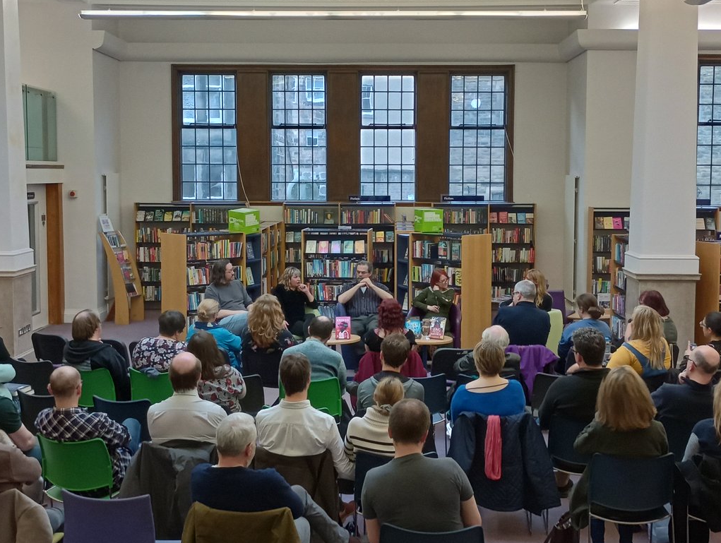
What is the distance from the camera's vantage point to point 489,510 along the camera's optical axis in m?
5.43

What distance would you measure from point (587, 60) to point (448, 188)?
127 inches

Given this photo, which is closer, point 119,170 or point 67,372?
point 67,372

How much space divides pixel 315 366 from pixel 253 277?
20.3 ft

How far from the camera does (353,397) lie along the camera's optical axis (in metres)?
6.25

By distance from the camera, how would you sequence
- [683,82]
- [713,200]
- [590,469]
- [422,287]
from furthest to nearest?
1. [713,200]
2. [422,287]
3. [683,82]
4. [590,469]

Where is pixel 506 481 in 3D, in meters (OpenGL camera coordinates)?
(0.82, -1.18, -4.83)

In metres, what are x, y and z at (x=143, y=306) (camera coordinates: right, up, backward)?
(-3.57, -0.58, -14.20)

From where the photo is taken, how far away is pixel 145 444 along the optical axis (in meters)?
4.19

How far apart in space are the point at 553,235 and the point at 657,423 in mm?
10568

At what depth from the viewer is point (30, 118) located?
1176 cm

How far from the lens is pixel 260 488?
3.36 m

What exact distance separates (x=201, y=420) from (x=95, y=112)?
9828 millimetres

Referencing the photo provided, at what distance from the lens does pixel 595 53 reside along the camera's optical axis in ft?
43.1

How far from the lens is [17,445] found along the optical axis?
14.9ft

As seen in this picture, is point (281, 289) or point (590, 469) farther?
point (281, 289)

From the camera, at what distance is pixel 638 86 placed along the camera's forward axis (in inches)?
375

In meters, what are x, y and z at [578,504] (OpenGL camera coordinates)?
(1.12, -1.20, -4.42)

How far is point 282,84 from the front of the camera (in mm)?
14959

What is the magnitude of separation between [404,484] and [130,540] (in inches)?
46.3

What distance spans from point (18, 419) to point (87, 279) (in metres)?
8.99

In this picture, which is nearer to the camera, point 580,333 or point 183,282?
point 580,333

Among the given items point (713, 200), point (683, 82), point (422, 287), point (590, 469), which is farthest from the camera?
point (713, 200)
